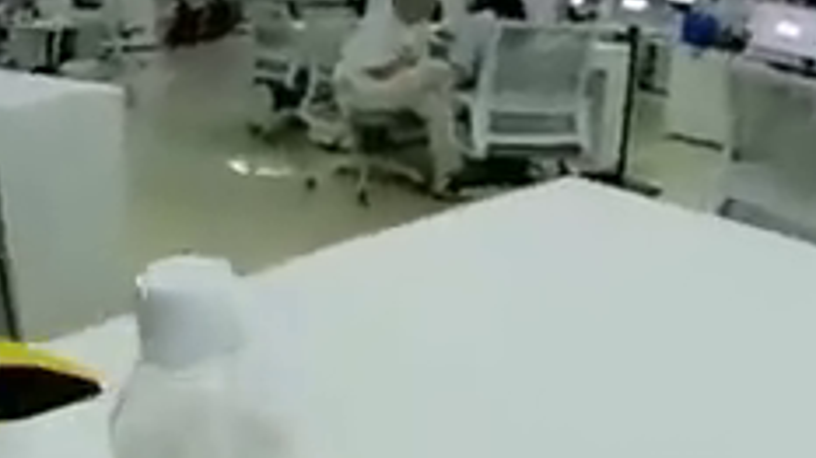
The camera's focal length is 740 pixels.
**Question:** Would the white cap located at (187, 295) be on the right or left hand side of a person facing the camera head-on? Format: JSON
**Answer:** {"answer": "right"}

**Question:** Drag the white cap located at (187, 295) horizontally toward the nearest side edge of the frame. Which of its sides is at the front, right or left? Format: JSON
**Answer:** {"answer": "left"}

